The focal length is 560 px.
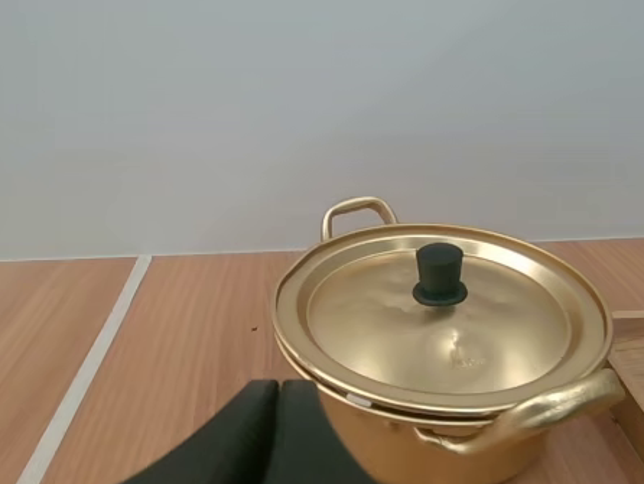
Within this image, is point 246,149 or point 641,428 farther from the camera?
point 246,149

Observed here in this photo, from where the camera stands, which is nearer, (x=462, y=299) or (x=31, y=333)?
(x=462, y=299)

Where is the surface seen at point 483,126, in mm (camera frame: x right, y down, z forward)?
(129, -92, 449)

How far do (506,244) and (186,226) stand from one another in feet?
0.895

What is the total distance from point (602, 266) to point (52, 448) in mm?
416

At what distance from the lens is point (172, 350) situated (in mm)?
377

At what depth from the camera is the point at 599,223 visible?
0.490 metres

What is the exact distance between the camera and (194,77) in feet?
1.415

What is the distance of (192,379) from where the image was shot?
35.0 centimetres

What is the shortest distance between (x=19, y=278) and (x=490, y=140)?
15.84 inches

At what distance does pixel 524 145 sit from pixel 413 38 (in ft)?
0.418

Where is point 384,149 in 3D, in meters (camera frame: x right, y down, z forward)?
(0.051, -0.075, 0.458)

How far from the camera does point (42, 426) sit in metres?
0.317

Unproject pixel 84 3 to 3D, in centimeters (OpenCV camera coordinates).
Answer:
(-16.8, -16.9, 40.8)

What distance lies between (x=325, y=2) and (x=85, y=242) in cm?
28.3

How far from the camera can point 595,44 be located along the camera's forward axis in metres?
0.421

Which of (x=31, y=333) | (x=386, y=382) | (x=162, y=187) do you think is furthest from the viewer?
(x=162, y=187)

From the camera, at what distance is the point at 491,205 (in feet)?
1.580

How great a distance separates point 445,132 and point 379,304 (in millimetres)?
218

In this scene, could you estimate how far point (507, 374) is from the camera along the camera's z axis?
238 millimetres

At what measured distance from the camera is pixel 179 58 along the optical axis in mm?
425

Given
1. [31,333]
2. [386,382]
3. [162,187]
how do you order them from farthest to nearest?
1. [162,187]
2. [31,333]
3. [386,382]

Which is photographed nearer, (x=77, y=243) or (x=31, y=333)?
(x=31, y=333)
